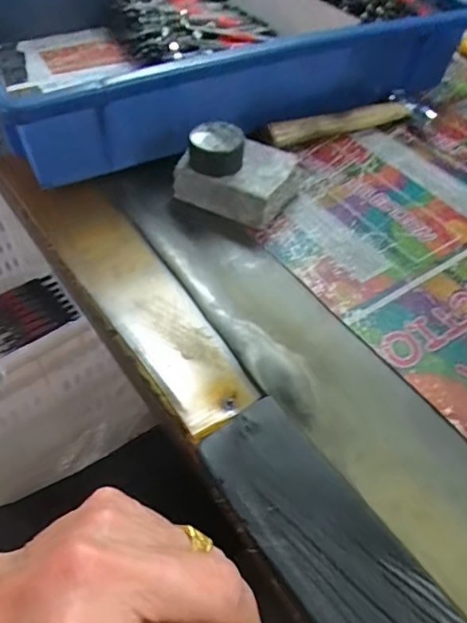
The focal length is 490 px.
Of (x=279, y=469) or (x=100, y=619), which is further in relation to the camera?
(x=279, y=469)

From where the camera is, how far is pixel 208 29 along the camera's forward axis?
438mm

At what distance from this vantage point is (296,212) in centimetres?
36.0

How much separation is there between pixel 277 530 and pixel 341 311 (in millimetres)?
138

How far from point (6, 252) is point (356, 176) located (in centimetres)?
54.7

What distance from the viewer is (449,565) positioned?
0.712ft

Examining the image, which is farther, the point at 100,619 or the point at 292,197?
the point at 292,197

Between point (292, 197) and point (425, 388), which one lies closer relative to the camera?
point (425, 388)

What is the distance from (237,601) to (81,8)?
0.57 m

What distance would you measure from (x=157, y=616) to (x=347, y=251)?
252 millimetres

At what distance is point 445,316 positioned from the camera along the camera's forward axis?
0.991 ft

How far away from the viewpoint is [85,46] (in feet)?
1.61

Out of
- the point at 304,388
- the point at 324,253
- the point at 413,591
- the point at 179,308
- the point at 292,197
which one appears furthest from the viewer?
the point at 292,197

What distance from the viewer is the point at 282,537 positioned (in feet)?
0.69

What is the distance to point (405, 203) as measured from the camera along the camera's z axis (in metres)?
0.37

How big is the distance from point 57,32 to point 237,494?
1.607ft

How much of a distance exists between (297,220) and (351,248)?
4.6 centimetres

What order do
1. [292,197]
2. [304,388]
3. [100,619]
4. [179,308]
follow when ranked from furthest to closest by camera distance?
1. [292,197]
2. [179,308]
3. [304,388]
4. [100,619]

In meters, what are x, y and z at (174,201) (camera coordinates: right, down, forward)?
(-0.043, -0.081, 0.358)

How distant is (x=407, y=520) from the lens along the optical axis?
226mm

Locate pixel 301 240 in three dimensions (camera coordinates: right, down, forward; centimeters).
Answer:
(4.7, -5.0, 33.9)

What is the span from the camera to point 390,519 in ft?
0.74

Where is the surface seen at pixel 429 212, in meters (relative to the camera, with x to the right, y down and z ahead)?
(0.146, -0.074, 0.364)
